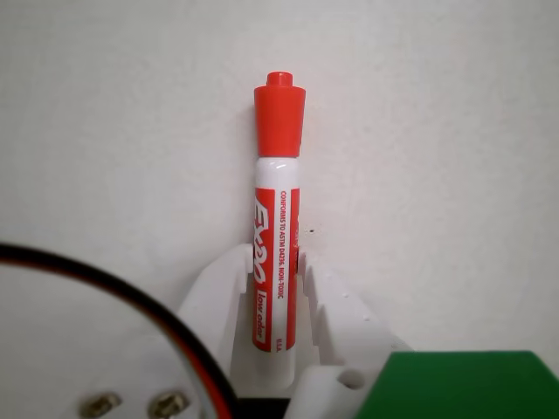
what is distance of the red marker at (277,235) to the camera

5.1 inches.

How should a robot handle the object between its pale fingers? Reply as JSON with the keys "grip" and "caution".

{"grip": "hold it gently around the middle of the barrel", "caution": "avoid pulling on the cap so it stays closed"}

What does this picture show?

A red and white Expo marker with a red cap lies between two pale gripper fingers, against a plain light surface.

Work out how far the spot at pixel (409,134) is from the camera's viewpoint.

5.3 inches.

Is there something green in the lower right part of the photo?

Yes, there is.

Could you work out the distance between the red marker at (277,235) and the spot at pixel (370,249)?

1.9 inches.

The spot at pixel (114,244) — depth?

5.7 inches.

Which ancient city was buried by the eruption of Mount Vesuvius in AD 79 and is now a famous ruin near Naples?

Pompeii

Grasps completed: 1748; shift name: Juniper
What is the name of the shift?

The shift is named Juniper.

